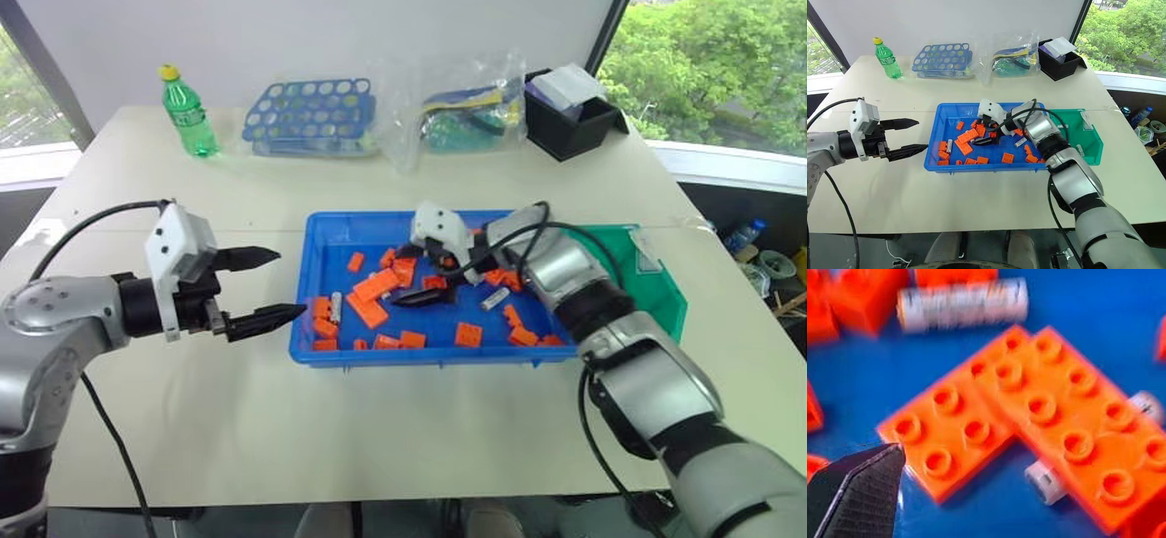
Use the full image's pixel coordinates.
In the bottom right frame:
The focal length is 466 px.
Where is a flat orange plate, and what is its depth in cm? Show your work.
Pixel: (1063, 422)
Endpoints: (1037, 453), (1112, 383)
Apparent size = √((1112 - 1037)² + (453 - 383)²) = 103 px
True size ≈ 3.4 cm
Depth = focal length × true size / apparent size = 466 × 3.4 / 103 = 15.4 cm
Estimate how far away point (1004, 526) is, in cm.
14.8
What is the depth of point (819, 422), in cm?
16.2
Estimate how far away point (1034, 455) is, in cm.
15.6
